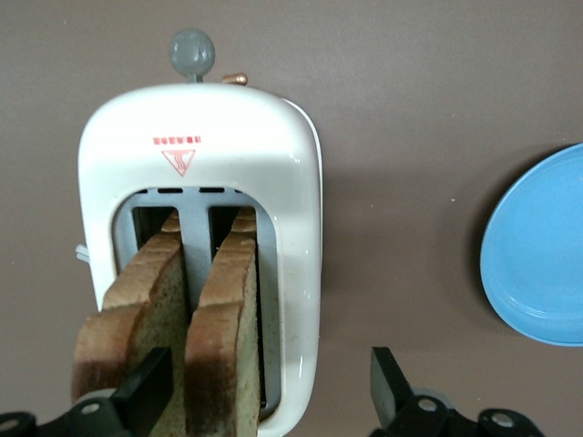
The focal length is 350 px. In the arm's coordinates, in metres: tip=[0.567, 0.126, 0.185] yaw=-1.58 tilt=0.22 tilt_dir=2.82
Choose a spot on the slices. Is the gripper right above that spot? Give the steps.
Slices: pixel (223, 319)
Spot straight below the gripper: (279, 318)
Error right in the image ≈ -0.015 m
Error up in the image ≈ 0.032 m
Image right, in the arm's axes = (cos(yaw), sin(yaw)) = (cos(-1.58), sin(-1.58)) = (-0.009, -1.000)
Image up, in the arm's axes = (-sin(yaw), cos(yaw)) = (1.000, -0.009)
Move = error right × image right + error up × image up = -0.015 × (-0.009, -1.000) + 0.032 × (1.000, -0.009) = (0.032, 0.015) m
Target = tip + move = (0.567, 0.126) + (0.032, 0.015) = (0.599, 0.141) m
Length of the move = √(0.032² + 0.015²) = 0.035 m
Lined up (within 0.02 m)? 0.035 ≥ 0.02, so no
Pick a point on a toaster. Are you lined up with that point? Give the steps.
Toaster: pixel (291, 182)
Spot straight below the gripper: (279, 318)
Error right in the image ≈ 0.008 m
Error up in the image ≈ 0.075 m
Image right, in the arm's axes = (cos(yaw), sin(yaw)) = (cos(-1.58), sin(-1.58)) = (-0.009, -1.000)
Image up, in the arm's axes = (-sin(yaw), cos(yaw)) = (1.000, -0.009)
Move = error right × image right + error up × image up = 0.008 × (-0.009, -1.000) + 0.075 × (1.000, -0.009) = (0.075, -0.009) m
Target = tip + move = (0.567, 0.126) + (0.075, -0.009) = (0.642, 0.117) m
Length of the move = √(0.075² + (-0.009)²) = 0.076 m
Lined up (within 0.02 m)? 0.076 ≥ 0.02, so no
